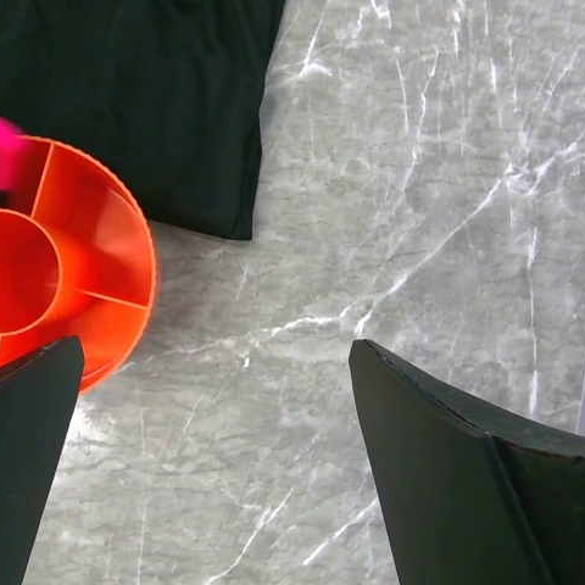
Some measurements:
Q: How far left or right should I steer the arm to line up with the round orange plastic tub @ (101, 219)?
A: 84 millimeters to the left
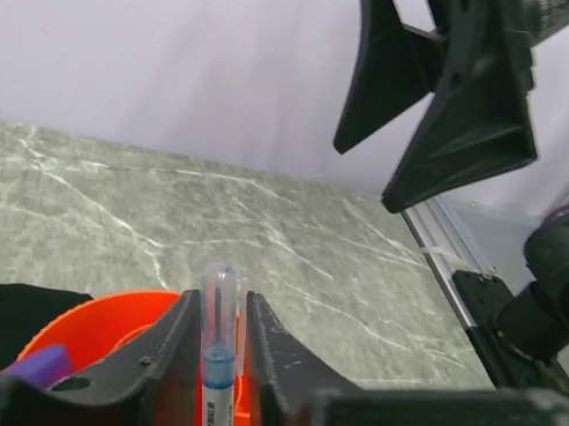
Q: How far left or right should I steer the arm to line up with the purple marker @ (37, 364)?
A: 67 millimeters to the left
